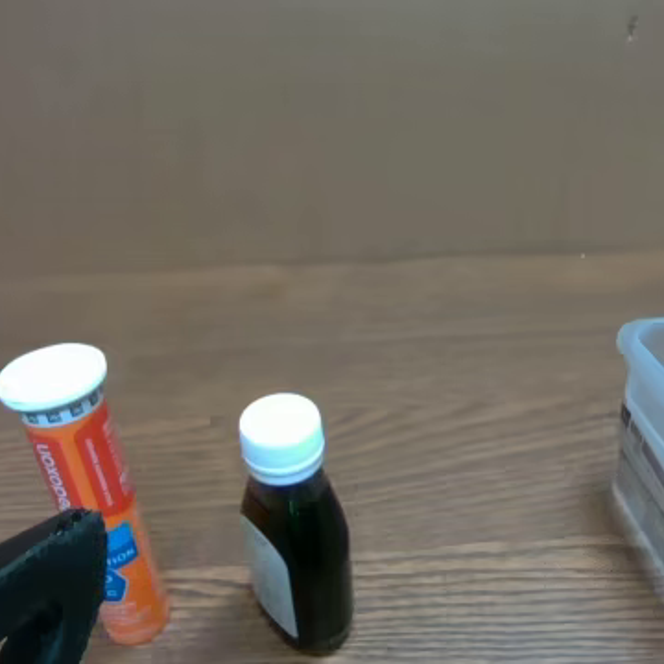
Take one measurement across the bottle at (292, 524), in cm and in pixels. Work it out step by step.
Actual size ~ 4.0 cm
Opposite edges: (244, 532), (343, 517)
Apparent size = sqrt((343 - 244)**2 + (532 - 517)**2) = 100 px
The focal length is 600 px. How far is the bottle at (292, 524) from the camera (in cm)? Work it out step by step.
Depth = focal length * actual size / apparent size = 600 * 4.0 / 100 = 24.0 cm
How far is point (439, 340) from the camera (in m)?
0.48
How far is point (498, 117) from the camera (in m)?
0.56
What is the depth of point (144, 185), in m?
0.56
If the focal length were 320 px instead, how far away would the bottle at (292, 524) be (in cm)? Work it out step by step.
Depth = focal length * actual size / apparent size = 320 * 4.0 / 100 = 12.8 cm
